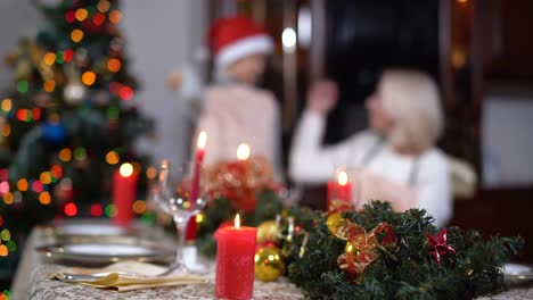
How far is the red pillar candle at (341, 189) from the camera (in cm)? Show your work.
Edges: (340, 167), (340, 202)
Real size ≈ 6.0 cm
Size in the image = 202 - 167 = 35 px
Focal length ≈ 1280 px
Distance = focal length · real size / size in the image = 1280 · 6.0 / 35 = 219.4 cm
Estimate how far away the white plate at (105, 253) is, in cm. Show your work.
Edges: (38, 252), (174, 252)
Real size ≈ 23.0 cm
Size in the image = 174 - 38 = 136 px
Distance = focal length · real size / size in the image = 1280 · 23.0 / 136 = 216.5 cm
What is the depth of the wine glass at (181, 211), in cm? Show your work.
Edges: (167, 161), (177, 272)
Real size ≈ 18.0 cm
Size in the image = √((177 - 167)² + (272 - 161)²) = 111 px
Distance = focal length · real size / size in the image = 1280 · 18.0 / 111 = 207.6 cm
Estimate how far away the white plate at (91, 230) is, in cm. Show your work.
Edges: (57, 229), (124, 229)
Real size ≈ 13.9 cm
Size in the image = 124 - 57 = 67 px
Distance = focal length · real size / size in the image = 1280 · 13.9 / 67 = 265.6 cm
